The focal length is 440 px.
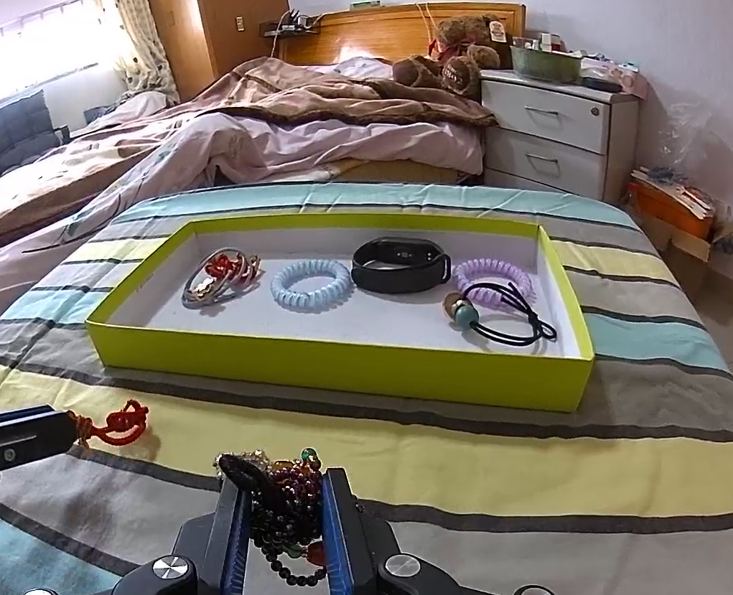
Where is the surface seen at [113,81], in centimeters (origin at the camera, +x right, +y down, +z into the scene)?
(-155.4, -152.2, 233.0)

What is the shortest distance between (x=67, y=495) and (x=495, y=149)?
1.33 metres

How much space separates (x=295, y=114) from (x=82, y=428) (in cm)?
98.8

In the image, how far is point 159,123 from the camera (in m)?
1.66

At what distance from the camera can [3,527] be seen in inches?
5.43

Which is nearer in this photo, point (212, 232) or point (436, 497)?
point (436, 497)

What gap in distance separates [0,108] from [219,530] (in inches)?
114.43

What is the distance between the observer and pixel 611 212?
0.41 meters

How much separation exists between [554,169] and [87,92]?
106.93 inches

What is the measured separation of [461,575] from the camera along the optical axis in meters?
0.14

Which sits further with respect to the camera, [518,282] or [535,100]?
[535,100]

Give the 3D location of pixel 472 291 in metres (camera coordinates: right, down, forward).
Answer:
(0.068, -0.005, 0.278)

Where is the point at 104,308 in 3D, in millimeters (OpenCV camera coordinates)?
(-165, 3, 246)

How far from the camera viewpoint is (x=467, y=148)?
1.18 m

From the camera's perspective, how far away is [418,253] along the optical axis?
31.2 cm

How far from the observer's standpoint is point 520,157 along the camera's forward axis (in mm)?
1202

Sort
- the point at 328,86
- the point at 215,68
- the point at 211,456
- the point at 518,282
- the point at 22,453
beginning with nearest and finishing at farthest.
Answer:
1. the point at 22,453
2. the point at 211,456
3. the point at 518,282
4. the point at 328,86
5. the point at 215,68

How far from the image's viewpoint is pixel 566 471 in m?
0.17

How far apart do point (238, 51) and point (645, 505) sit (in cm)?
258.7

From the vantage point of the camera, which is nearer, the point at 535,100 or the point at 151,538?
the point at 151,538

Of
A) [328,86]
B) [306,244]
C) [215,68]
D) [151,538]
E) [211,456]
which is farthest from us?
[215,68]

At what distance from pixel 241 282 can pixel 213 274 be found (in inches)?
0.85

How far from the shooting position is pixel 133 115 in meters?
2.21
